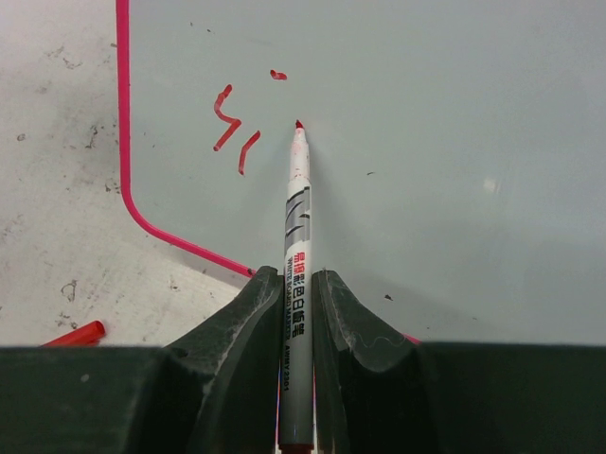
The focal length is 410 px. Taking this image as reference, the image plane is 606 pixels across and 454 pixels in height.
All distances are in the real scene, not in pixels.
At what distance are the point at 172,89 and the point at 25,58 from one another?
26.0 cm

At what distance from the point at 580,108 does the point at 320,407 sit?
0.434ft

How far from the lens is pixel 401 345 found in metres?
0.08

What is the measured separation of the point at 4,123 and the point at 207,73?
0.824 ft

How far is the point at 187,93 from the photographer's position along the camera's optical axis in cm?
18.8

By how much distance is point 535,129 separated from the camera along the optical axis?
0.15 meters

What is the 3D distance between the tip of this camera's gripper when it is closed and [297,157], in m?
0.05

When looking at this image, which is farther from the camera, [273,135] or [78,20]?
[78,20]

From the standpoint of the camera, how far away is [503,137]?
154 millimetres

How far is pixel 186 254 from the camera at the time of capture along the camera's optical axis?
27.6 centimetres

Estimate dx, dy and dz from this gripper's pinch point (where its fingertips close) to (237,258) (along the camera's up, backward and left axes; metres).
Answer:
(0.001, -0.077, 0.034)

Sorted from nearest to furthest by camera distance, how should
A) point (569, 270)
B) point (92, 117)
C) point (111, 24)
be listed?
point (569, 270), point (92, 117), point (111, 24)

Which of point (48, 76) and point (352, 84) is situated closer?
point (352, 84)

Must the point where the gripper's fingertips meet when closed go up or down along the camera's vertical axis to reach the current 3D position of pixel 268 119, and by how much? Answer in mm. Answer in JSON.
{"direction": "up", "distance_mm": 65}

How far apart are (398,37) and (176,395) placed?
14.8 centimetres

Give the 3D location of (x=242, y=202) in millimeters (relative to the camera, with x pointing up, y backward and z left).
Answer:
(12, -207, 30)

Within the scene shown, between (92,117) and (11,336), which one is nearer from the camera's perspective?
(11,336)

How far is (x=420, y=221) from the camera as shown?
18.2 centimetres

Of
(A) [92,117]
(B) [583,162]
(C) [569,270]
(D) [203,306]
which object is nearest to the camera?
(B) [583,162]

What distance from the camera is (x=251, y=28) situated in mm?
166

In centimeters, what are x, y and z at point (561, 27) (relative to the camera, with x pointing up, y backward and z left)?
(6.5, -13.2, -8.4)

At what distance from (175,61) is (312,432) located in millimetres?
160

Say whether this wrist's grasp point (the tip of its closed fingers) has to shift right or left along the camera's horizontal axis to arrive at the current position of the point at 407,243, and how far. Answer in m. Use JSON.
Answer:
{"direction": "right", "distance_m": 0.050}

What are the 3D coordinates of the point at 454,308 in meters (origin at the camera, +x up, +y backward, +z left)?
(-0.040, -0.198, -0.073)

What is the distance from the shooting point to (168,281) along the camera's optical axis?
0.27m

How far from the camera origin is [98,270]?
278 mm

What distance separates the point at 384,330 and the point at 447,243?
0.353 ft
